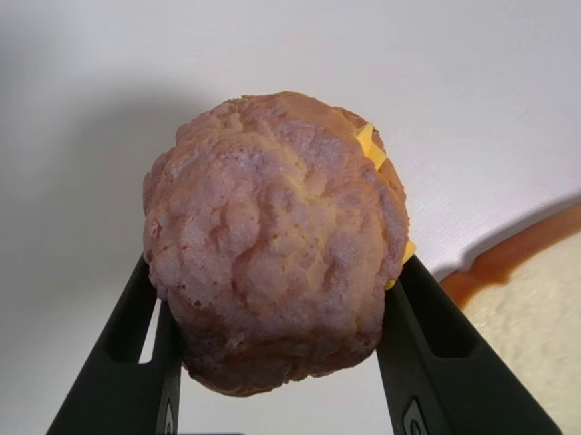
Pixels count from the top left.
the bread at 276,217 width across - 0.055 m
